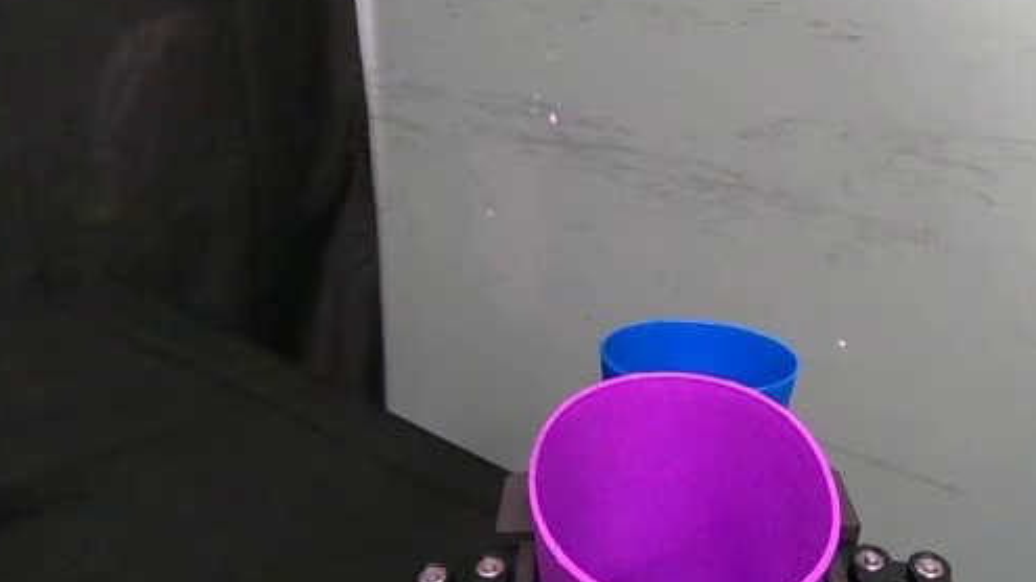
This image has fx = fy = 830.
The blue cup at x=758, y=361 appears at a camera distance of 29 centimeters.
